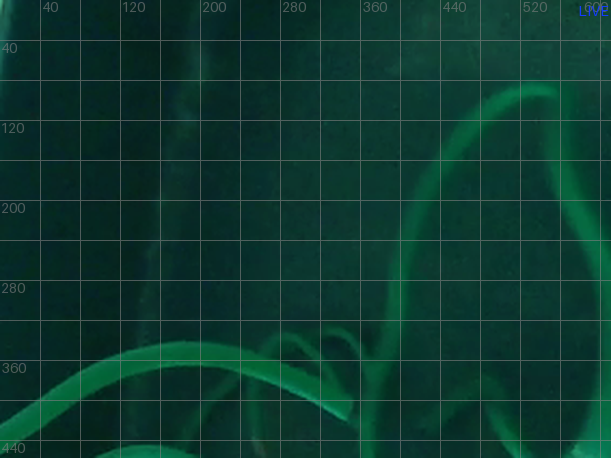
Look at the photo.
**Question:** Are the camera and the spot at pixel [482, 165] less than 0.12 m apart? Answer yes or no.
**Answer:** no

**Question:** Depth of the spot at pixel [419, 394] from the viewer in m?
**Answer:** approx. 0.217 m

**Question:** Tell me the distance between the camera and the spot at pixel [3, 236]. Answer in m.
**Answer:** approx. 0.218 m

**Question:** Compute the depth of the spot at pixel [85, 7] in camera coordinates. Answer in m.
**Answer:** approx. 0.225 m

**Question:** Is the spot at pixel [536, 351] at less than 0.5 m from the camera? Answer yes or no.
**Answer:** yes

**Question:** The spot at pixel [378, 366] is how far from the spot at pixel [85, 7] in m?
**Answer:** approx. 0.122 m

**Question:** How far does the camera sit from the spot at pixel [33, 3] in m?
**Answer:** approx. 0.213 m

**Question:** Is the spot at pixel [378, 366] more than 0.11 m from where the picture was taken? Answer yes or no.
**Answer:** yes

